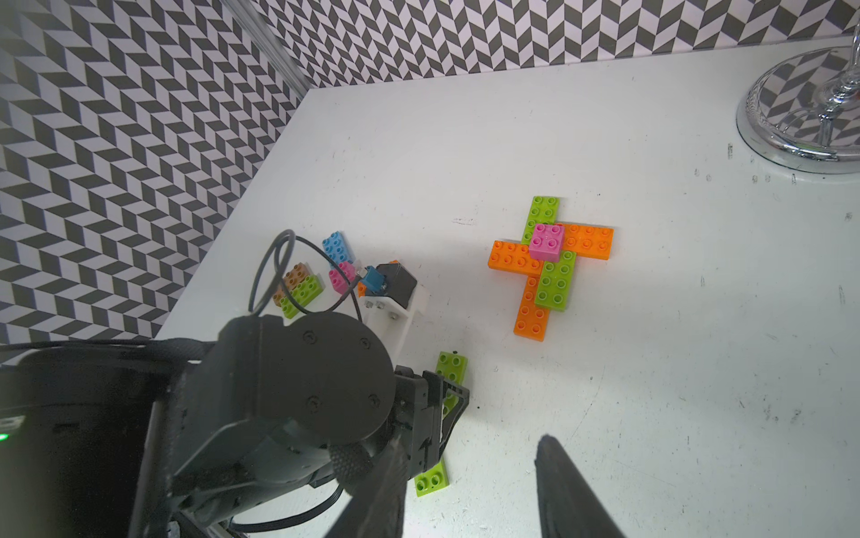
For someone standing behind the camera and facing the same way, is the blue brick at (337, 247) to their left or right of the pink square? Format: JSON
Answer:
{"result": "left"}
Would pulling the chrome stand at (791, 140) to the right bring it closer to the centre of the photo? Format: JSON
Answer:
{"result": "no"}
Would choosing the blue brick at (337, 247) be an error if the request was for whichever of the blue brick at (337, 247) and the pink square is further right in the image? Format: JSON
Answer:
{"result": "yes"}
Sorting detections by x descending, would the chrome stand at (791, 140) come before or after an object sitting exactly at the image centre? Format: JSON
Answer:
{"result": "before"}
